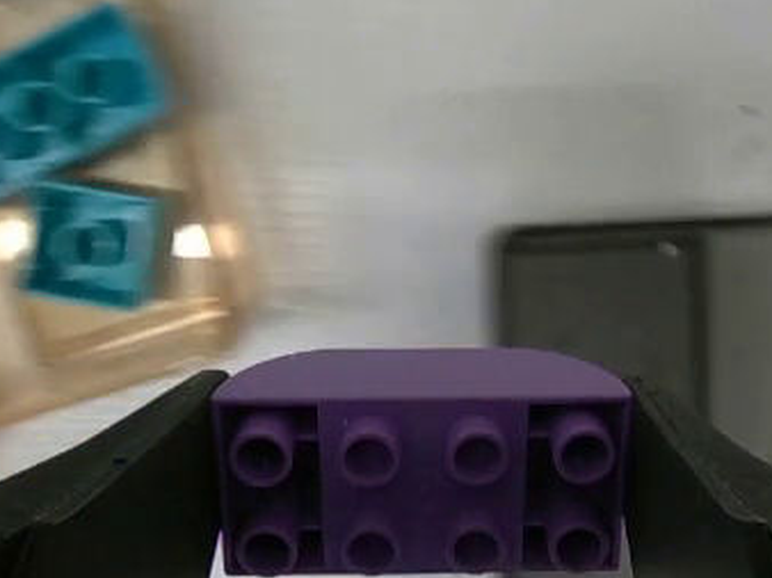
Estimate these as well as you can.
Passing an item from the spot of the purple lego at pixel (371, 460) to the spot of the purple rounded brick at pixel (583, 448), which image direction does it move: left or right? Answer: right
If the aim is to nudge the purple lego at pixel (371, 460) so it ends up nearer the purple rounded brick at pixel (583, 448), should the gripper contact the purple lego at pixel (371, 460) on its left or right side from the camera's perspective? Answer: left
